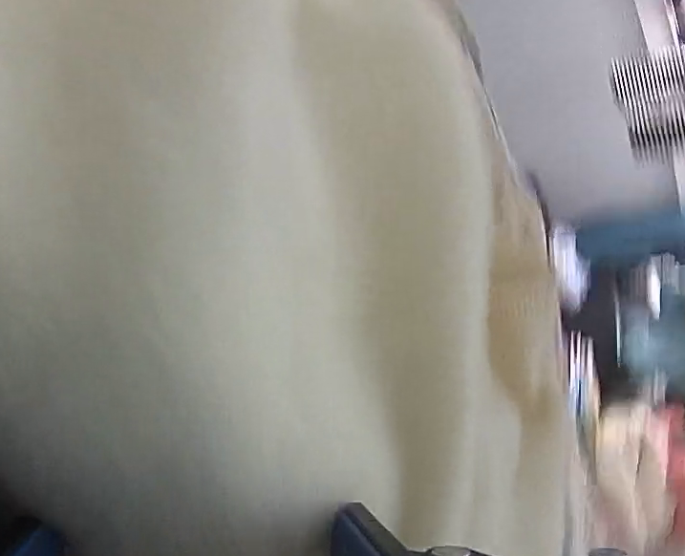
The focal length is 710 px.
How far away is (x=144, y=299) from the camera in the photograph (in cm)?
11.2

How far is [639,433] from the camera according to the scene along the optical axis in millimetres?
2027

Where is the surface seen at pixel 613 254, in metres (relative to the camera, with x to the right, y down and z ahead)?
(0.943, -0.096, 2.367)

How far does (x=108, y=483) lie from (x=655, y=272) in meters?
2.236

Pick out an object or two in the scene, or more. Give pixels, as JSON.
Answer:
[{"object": "soft cream fleece garment", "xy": [106, 230]}]

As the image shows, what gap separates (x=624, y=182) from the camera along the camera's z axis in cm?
242.9

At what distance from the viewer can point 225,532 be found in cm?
12.4

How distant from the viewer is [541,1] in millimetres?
2131

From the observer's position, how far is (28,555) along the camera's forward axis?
98 mm

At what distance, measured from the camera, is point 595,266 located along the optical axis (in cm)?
234.8

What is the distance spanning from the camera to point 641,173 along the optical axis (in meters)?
2.387

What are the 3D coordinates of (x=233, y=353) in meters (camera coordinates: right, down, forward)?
(-0.018, 0.013, 0.121)
